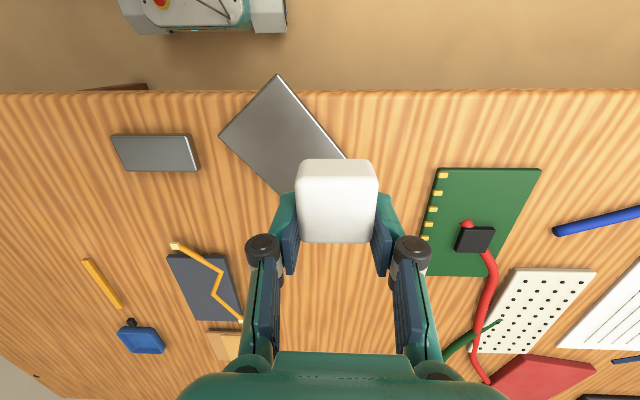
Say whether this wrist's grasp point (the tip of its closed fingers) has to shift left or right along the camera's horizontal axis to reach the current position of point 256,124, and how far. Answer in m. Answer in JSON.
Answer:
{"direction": "left", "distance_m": 0.085}

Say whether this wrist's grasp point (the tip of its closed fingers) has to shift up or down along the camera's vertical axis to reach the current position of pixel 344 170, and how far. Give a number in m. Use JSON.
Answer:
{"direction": "up", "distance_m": 0.027}

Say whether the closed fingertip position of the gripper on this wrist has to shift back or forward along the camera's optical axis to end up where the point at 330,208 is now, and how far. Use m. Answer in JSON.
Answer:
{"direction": "back", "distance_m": 0.023}

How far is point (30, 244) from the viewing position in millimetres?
412

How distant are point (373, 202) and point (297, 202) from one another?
0.036m

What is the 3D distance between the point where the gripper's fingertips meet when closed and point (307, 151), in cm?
17.8

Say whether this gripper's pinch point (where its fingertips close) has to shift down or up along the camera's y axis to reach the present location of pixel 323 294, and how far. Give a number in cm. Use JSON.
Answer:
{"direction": "down", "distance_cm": 17.1}

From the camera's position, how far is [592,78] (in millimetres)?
903

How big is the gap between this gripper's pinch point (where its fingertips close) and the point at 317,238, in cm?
1.8

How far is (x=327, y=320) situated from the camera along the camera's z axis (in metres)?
0.499

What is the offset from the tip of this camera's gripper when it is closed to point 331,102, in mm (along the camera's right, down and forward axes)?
(5, -126, 137)

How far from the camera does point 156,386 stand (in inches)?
27.89

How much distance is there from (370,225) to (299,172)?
0.044m

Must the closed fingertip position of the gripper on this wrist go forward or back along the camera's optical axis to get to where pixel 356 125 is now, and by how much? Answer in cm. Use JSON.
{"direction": "forward", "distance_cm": 14.9}

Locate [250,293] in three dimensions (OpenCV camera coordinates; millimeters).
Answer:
(-27, 36, 90)

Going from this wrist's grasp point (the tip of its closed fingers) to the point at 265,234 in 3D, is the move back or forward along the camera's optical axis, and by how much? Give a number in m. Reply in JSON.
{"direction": "back", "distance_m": 0.029}

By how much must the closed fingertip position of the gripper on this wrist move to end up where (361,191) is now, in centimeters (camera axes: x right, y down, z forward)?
(1.0, -1.7, -2.9)

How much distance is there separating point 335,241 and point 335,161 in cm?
4.2

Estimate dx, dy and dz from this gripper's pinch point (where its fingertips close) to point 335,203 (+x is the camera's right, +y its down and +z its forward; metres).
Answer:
(-0.001, -0.011, -0.025)

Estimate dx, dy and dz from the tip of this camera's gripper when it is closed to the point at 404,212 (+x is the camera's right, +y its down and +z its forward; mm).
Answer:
(117, 6, 213)
